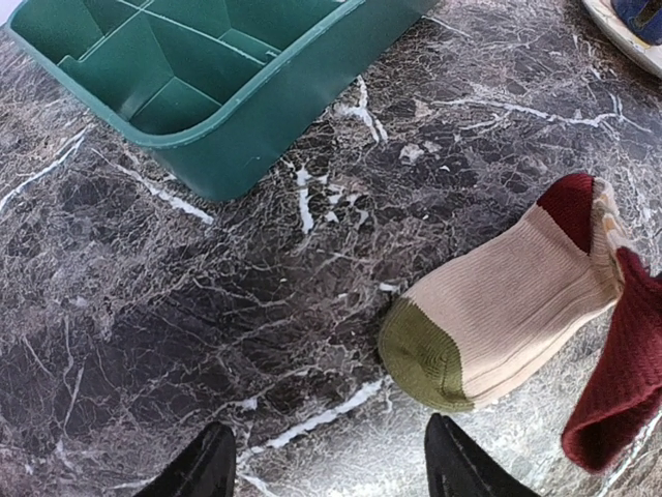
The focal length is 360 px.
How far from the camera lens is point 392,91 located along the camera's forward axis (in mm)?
217

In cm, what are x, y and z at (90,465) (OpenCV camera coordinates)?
(-14.2, 13.1, 15.7)

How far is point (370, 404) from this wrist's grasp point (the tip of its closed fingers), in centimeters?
8.7

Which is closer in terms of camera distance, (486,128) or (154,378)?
(154,378)

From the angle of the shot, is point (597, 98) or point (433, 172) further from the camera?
point (597, 98)

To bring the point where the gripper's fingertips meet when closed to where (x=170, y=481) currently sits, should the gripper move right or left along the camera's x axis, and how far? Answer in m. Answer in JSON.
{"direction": "left", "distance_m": 0.033}

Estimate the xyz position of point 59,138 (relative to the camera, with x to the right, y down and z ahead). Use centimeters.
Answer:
(-20.3, -8.6, 21.3)

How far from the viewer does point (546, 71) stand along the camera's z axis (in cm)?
22.6

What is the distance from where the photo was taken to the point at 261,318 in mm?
181

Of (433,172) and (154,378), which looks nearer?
(154,378)

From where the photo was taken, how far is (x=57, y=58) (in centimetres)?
20.7

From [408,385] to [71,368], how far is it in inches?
7.66

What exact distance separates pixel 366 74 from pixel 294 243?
0.128 meters

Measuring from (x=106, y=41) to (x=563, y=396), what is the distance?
0.336 metres

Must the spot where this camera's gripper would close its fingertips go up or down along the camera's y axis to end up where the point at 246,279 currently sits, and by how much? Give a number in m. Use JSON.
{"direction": "up", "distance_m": 0.036}

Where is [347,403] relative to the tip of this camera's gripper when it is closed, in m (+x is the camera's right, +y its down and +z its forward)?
(0.010, 0.026, 0.079)

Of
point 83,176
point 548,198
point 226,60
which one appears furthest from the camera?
point 83,176

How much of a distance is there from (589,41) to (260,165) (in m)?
0.345

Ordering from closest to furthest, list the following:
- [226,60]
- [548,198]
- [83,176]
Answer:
1. [226,60]
2. [548,198]
3. [83,176]

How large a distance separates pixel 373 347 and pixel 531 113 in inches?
7.79

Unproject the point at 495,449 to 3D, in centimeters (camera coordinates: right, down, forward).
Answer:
(9.7, 11.2, 16.1)

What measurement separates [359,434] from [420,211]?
125 millimetres

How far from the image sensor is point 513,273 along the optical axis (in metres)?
0.183

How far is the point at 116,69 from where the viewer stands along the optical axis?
171mm

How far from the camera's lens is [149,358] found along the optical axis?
175mm

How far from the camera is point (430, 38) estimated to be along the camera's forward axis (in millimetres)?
231

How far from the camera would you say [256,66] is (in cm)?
14.4
